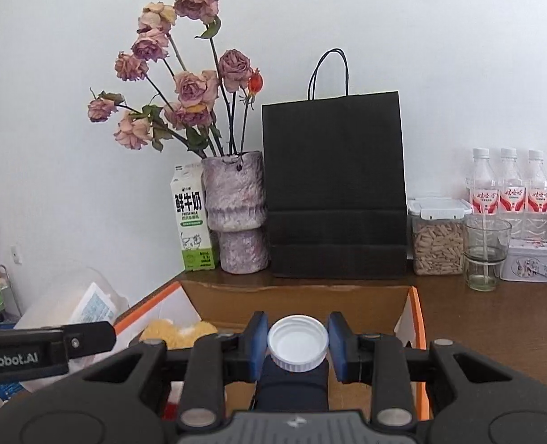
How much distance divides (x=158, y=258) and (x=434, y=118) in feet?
2.563

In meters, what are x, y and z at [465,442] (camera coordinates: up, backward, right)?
(-0.038, -0.040, 0.032)

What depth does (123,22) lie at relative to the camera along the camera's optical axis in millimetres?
767

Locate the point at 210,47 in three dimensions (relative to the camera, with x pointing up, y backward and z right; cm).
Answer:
(41.3, -70.4, -15.5)

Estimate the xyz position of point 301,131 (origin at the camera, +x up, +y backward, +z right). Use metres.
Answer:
(0.163, -0.585, 0.050)

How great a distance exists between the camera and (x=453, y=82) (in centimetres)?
54.9

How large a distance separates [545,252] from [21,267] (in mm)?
1894

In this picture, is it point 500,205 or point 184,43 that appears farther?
point 184,43

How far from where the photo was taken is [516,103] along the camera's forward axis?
1.667 ft

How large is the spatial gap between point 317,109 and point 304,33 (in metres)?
0.210

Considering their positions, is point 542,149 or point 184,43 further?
point 184,43

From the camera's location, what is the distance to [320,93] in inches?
24.93

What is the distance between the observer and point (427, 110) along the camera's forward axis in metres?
0.583

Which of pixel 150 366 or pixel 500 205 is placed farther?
pixel 500 205

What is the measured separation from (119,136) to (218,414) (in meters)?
0.613

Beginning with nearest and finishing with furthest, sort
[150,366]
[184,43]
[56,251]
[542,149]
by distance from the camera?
1. [150,366]
2. [542,149]
3. [184,43]
4. [56,251]

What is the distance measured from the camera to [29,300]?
1.310 metres

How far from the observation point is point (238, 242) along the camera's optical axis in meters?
0.676

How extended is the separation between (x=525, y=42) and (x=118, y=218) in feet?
3.730

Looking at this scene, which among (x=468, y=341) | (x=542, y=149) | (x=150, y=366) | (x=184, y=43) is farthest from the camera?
(x=184, y=43)

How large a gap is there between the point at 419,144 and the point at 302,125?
0.237m

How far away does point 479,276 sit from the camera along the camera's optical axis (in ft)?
1.551

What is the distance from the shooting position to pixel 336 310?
0.411 meters
